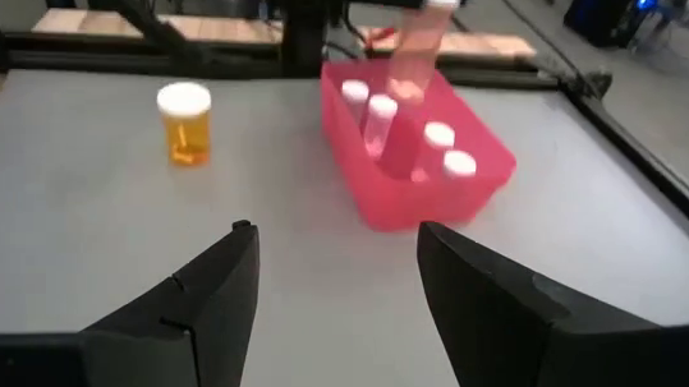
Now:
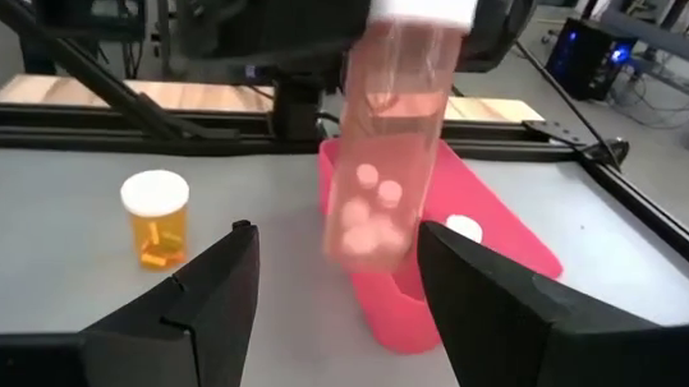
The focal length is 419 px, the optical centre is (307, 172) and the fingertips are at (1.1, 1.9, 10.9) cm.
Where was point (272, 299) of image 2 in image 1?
[279, 202]
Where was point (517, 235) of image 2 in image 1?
[493, 151]
